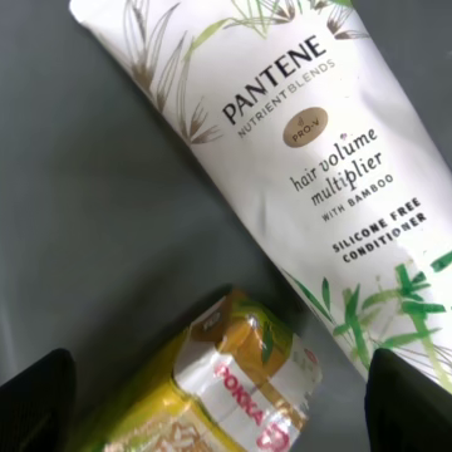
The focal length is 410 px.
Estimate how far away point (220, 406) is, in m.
0.123
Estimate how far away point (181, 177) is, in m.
0.148
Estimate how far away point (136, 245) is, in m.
0.156
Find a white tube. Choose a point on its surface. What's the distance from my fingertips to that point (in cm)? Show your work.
Where the fingertips would meet: at (209, 371), depth ≈ 9.5 cm
White tube: at (264, 75), depth ≈ 11.5 cm
Forward = object depth - fingertip depth = 11.5 - 9.5 = 2.0 cm
Right of the fingertips ≈ 1.5 cm
Down from the fingertips ≈ -7.6 cm
Total distance = √(forward² + right² + down²) = √(2.0² + 1.5² + (-7.6)²) = 8.0 cm
